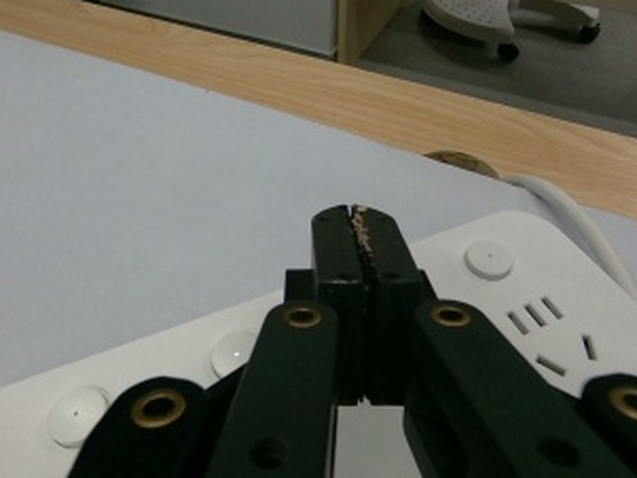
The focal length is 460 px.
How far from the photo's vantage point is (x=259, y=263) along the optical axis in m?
0.19

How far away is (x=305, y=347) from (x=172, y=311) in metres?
0.12

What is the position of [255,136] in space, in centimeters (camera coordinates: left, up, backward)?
(3.3, 5.4, -24.1)

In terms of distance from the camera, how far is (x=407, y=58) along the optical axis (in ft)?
5.18

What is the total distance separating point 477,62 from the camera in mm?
1566

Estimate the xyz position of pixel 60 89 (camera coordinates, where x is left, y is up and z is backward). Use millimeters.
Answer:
(155, 90, -272)

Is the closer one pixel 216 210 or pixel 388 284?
pixel 388 284

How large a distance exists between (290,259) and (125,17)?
31.2 centimetres

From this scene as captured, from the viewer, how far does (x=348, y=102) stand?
0.30 m

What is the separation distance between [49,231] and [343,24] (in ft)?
4.34

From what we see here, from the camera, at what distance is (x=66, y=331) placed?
0.17 metres

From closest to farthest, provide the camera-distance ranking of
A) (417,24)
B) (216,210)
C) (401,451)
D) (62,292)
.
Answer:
(401,451) < (62,292) < (216,210) < (417,24)

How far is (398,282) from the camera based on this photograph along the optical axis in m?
0.08

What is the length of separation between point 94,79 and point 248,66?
104 millimetres

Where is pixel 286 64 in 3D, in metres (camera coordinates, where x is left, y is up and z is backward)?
(0.023, 0.126, -0.331)

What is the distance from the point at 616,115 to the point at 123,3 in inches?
64.63

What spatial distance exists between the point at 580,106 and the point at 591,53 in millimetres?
366

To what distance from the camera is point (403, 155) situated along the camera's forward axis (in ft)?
0.76

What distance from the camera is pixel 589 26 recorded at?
1.63 metres

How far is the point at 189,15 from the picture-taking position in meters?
1.51

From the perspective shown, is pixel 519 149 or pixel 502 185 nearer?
pixel 502 185

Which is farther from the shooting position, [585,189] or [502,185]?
[585,189]

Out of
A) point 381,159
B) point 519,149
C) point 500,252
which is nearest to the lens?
point 500,252
